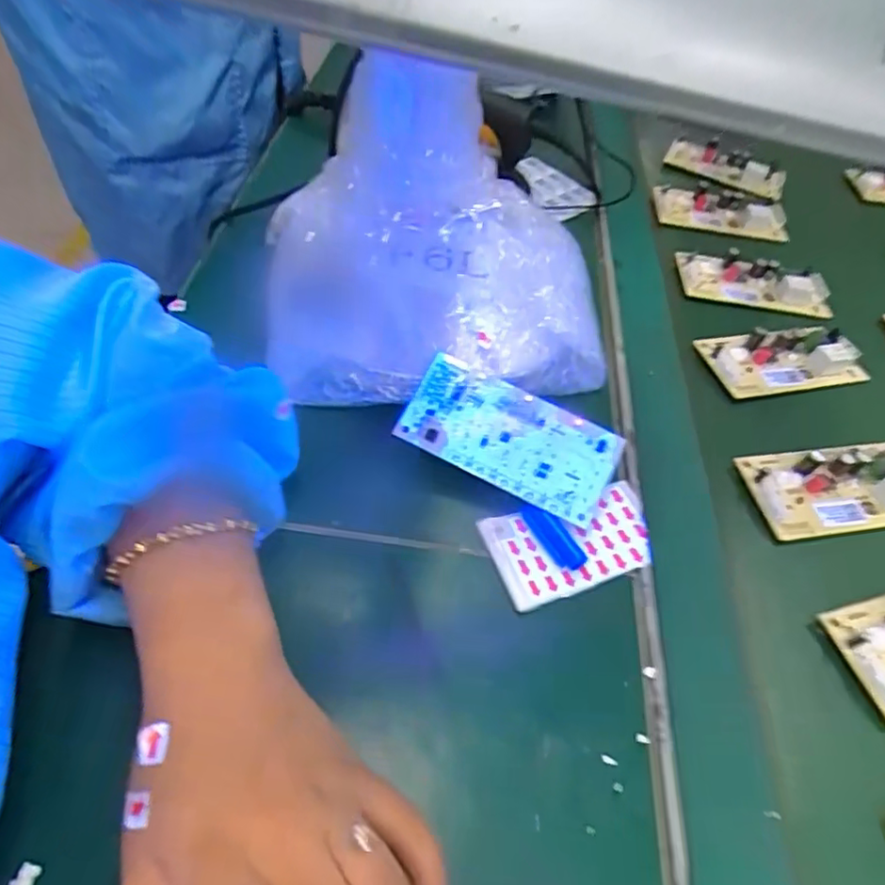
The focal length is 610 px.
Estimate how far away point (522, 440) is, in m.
0.327
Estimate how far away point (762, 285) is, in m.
0.475
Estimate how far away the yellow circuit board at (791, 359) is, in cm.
42.7
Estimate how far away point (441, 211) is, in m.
0.278
